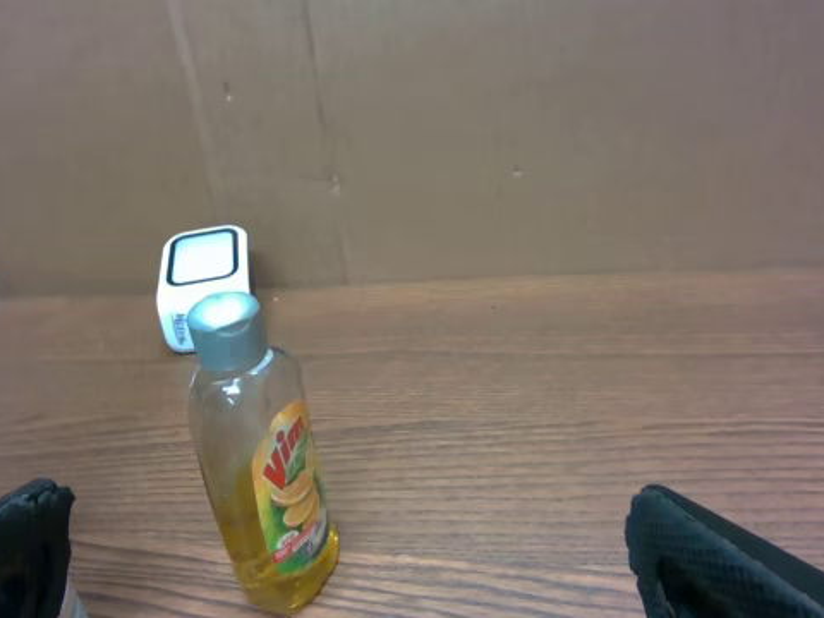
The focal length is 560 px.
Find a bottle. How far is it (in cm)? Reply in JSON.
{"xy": [248, 404], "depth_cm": 24.0}
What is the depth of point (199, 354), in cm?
23.8
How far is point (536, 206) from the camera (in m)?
0.576
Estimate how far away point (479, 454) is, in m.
0.368
